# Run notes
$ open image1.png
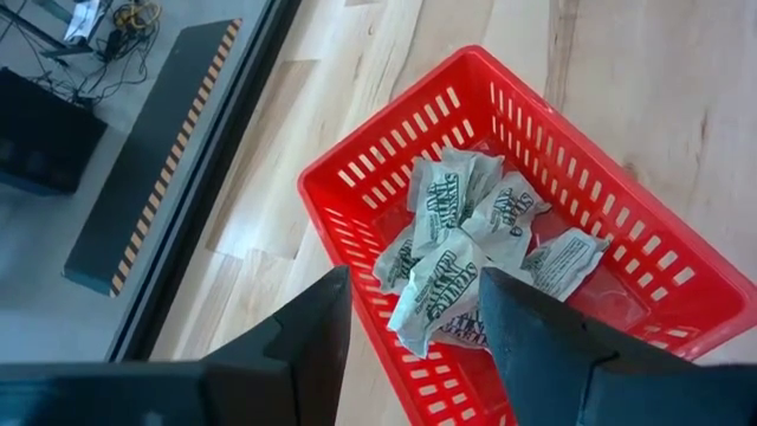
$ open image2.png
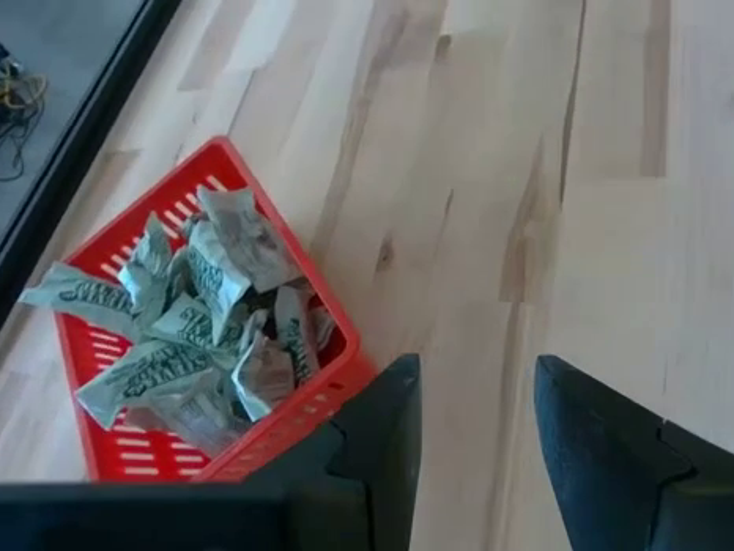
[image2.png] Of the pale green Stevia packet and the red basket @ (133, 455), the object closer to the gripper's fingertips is the red basket.
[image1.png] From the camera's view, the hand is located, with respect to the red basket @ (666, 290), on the left.
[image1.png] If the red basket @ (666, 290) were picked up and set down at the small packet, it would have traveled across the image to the left.
